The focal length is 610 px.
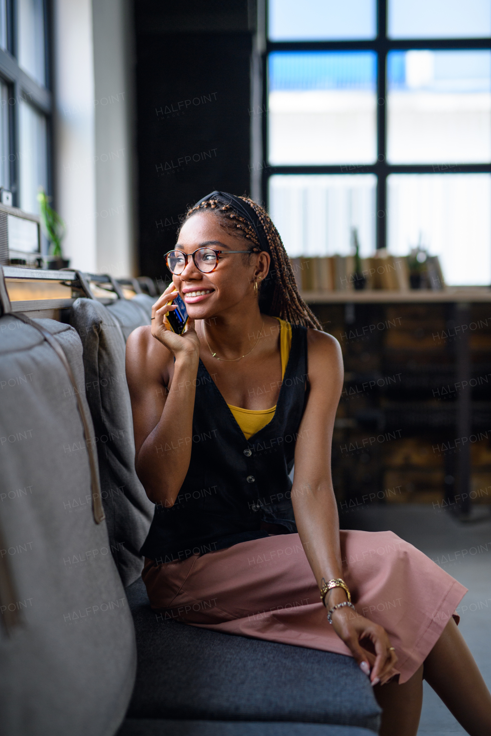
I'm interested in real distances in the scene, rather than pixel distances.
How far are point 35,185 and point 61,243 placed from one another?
11.0 inches

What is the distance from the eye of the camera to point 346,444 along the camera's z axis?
3585 mm

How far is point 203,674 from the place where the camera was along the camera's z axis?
3.23 feet

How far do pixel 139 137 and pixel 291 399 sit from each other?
2.57 meters

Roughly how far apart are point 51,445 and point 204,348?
0.60m

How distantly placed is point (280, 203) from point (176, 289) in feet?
9.22

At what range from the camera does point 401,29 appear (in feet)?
12.5

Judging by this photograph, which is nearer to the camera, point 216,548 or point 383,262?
point 216,548

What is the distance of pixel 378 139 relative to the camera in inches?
151

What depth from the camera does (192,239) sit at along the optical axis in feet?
4.26

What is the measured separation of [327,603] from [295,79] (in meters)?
3.60

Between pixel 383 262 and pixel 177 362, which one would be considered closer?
pixel 177 362

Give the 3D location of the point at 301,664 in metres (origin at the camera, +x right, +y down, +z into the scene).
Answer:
(0.09, 0.49, 1.01)

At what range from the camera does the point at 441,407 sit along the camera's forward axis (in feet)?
11.5

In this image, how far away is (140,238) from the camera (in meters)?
3.44

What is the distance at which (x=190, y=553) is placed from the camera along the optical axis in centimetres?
123

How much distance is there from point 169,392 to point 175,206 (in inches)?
95.0

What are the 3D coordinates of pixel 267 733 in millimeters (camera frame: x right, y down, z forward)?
(30, 503, 846)

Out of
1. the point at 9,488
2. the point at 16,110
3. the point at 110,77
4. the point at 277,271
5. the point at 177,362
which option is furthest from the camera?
the point at 110,77

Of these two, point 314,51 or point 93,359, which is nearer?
point 93,359

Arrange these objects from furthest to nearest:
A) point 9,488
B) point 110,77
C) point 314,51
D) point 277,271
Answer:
point 314,51
point 110,77
point 277,271
point 9,488

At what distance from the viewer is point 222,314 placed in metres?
1.39

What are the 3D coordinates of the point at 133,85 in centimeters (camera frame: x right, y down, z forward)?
(-62, -157, 340)
